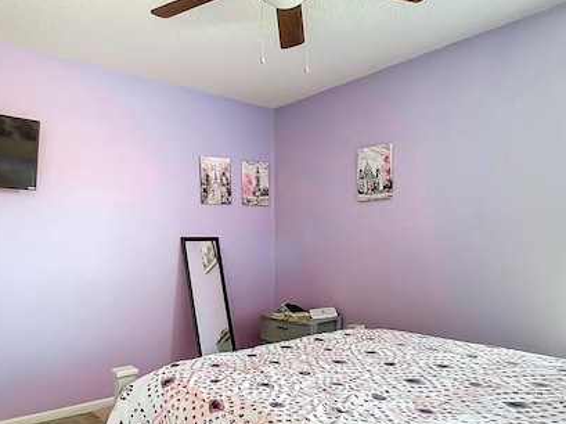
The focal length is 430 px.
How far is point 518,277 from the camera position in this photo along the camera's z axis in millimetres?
2582

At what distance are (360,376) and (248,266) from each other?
2418mm

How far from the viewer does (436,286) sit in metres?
2.95

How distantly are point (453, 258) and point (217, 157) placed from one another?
2.09 metres

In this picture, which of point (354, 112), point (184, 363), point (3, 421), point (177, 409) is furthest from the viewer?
point (354, 112)

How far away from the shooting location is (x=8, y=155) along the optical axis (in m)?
2.63

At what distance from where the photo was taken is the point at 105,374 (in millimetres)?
3040

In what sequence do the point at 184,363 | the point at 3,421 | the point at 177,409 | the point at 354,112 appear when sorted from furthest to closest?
the point at 354,112
the point at 3,421
the point at 184,363
the point at 177,409

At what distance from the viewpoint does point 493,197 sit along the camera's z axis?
8.94 ft

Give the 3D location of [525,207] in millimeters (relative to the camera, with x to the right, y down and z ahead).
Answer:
(1392, -19, 2583)

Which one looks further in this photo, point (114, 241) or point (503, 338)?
point (114, 241)

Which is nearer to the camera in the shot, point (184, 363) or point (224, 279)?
point (184, 363)

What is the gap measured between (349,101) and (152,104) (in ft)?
5.18

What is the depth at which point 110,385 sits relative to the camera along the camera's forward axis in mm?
3048

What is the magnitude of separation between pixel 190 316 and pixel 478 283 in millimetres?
2188

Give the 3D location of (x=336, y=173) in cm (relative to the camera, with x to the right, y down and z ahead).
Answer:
(44, -31, 365)

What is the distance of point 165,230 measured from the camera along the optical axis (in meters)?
3.44

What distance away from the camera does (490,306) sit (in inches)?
105

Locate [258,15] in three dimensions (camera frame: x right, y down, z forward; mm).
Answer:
(-148, -1092, 2492)

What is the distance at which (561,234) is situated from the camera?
2.43 meters

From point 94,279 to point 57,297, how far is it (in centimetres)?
28

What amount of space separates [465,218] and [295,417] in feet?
6.80
